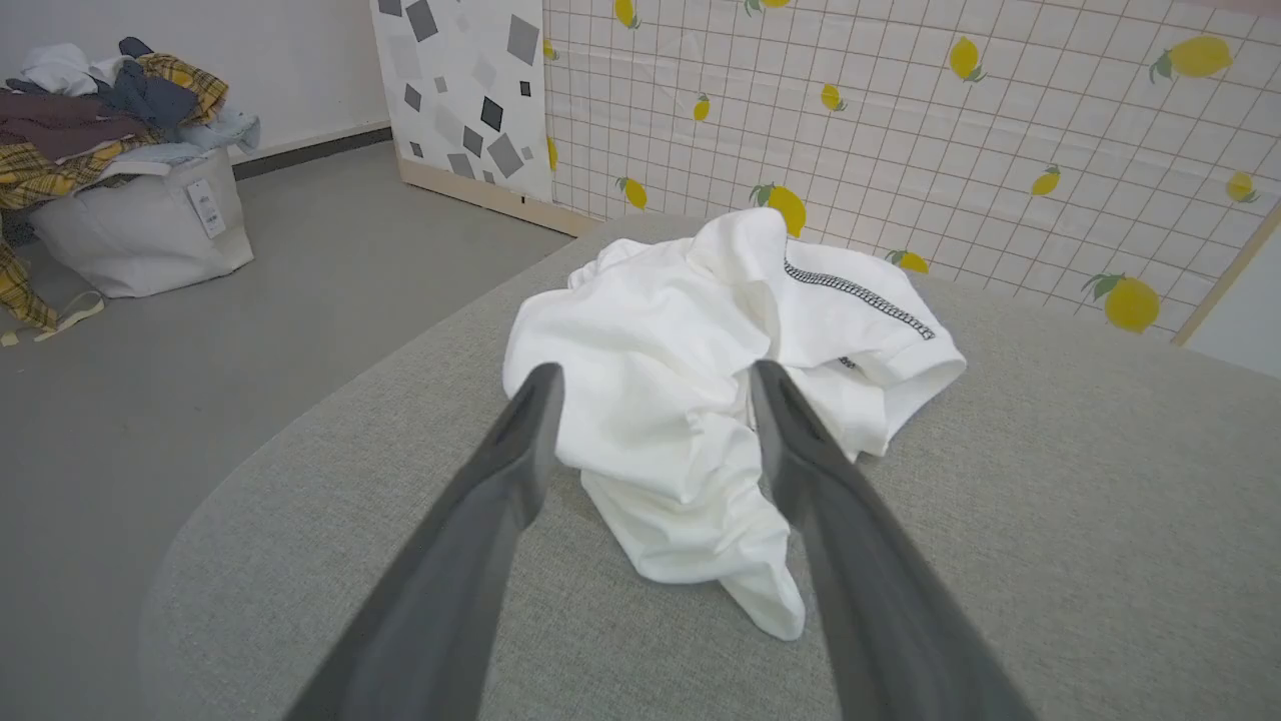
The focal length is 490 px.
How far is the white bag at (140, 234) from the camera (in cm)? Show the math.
Physical span ≈ 26.1 cm
Opposite edges: (123, 163), (155, 292)
Span in the image = √((155 − 123)² + (292 − 163)²) = 133 px
Depth = focal length × physical span ÷ span in the image = 490 × 26.1 ÷ 133 = 96.2 cm
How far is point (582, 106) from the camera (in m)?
1.078
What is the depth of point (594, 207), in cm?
120.4
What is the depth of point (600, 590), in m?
0.203
